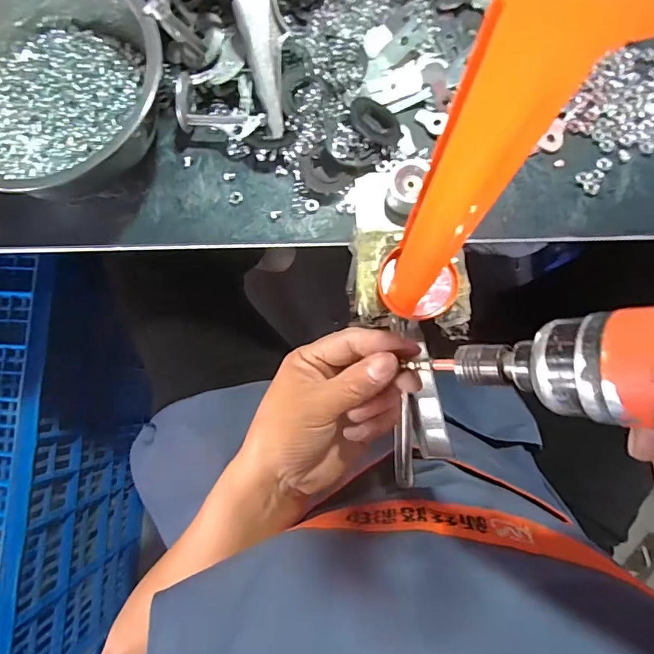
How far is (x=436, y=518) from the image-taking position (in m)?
0.282

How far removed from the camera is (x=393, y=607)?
0.219 m

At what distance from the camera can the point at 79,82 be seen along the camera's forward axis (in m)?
0.361

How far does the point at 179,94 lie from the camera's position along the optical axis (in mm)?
342

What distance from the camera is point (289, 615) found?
21.3 cm

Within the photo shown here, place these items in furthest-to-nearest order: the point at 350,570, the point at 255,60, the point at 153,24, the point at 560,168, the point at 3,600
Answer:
the point at 3,600, the point at 560,168, the point at 255,60, the point at 153,24, the point at 350,570

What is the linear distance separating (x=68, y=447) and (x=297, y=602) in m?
0.536

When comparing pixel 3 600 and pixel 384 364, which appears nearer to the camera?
pixel 384 364

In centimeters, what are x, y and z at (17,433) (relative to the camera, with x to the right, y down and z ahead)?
(-38.6, 13.1, 50.6)

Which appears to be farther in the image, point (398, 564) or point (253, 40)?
point (253, 40)

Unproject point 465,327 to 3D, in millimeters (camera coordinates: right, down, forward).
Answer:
(96, 1, 335)

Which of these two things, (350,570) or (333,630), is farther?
(350,570)

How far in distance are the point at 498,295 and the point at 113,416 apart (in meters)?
0.833

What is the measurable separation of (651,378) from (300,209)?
0.271 m

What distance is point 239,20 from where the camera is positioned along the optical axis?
337 mm

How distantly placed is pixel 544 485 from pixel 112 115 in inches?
20.06

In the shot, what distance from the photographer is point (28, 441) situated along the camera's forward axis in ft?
1.671

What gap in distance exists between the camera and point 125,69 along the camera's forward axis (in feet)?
1.183

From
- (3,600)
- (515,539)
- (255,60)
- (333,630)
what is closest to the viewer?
(333,630)

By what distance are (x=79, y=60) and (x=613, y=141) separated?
0.445 meters

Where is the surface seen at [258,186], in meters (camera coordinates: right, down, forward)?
(-0.061, -0.118, 0.372)

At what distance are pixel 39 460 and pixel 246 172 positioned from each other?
0.463 metres

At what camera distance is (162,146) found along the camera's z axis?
37.7 centimetres
